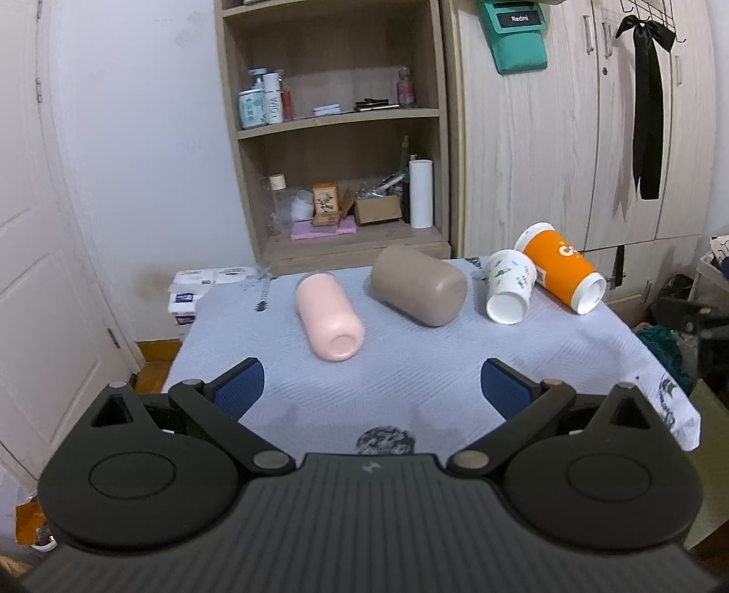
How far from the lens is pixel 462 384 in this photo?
0.325 m

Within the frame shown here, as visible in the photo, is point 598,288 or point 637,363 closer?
point 637,363

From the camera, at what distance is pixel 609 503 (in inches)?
1.50

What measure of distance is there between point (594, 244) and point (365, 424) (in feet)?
2.878

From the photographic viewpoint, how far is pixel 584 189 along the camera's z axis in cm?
73.4

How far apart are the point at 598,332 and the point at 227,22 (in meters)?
0.933

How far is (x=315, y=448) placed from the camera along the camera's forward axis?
0.272 metres

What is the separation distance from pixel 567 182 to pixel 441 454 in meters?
0.752

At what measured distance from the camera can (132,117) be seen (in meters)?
0.883

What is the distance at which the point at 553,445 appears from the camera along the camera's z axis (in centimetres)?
5.8

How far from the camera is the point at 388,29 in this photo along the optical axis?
0.789 m

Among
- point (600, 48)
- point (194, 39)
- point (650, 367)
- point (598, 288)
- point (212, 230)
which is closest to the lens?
point (650, 367)

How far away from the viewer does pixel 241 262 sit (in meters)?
1.209

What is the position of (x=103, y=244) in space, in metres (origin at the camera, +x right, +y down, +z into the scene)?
(-1.103, -0.155, 1.092)

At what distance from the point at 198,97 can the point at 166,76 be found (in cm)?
16.2

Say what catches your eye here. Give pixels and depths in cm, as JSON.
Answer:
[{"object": "taupe cup", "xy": [419, 285], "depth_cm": 38.6}, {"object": "pink plastic cup", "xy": [329, 317], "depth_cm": 35.1}]

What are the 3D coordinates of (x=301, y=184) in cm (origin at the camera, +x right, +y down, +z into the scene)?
(-20.8, -30.3, 101.5)

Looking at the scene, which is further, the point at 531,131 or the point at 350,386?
the point at 531,131
